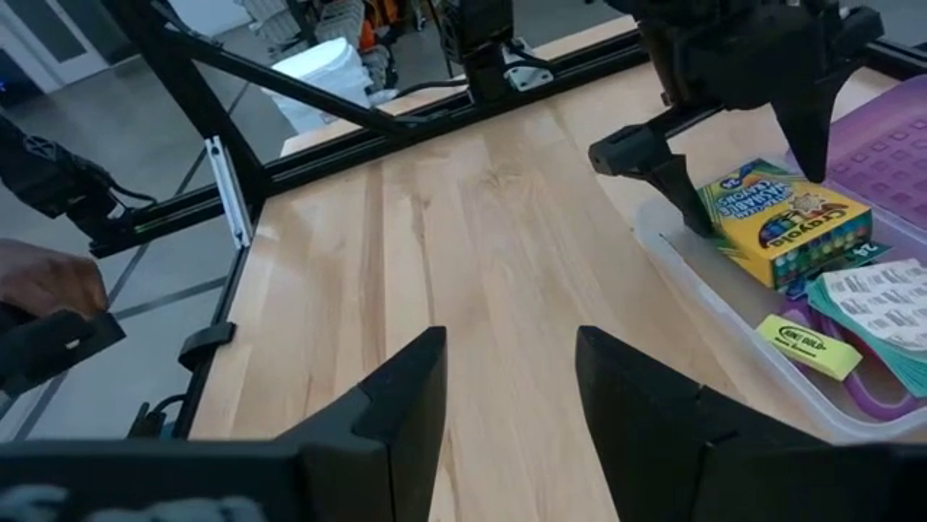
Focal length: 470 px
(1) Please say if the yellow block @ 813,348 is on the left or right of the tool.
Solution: right
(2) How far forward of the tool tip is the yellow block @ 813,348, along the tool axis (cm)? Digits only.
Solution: 13.6
